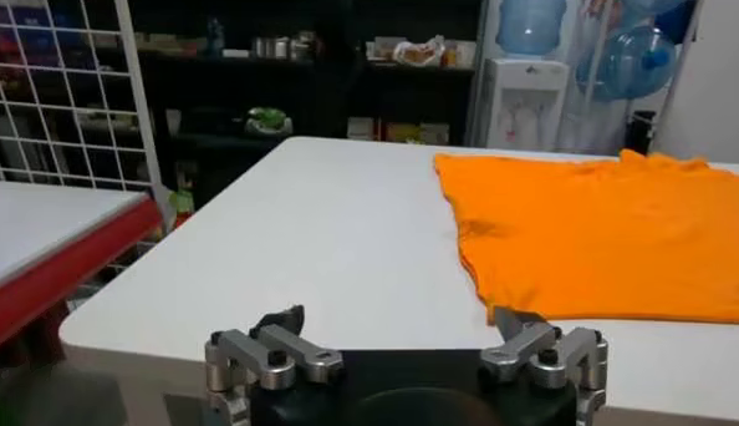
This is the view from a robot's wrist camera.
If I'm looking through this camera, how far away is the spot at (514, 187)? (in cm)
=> 59.2cm
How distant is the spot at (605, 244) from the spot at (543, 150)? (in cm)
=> 149.1cm
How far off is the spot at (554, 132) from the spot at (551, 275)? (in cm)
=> 157.9cm
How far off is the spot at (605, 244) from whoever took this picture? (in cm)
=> 44.0cm
